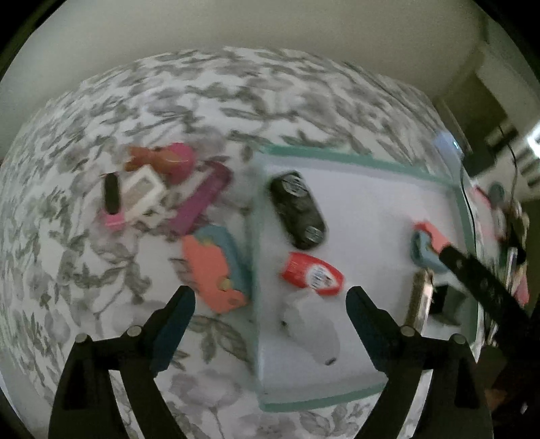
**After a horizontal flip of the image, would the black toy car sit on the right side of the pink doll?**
no

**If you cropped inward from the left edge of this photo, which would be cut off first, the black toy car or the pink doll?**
the pink doll

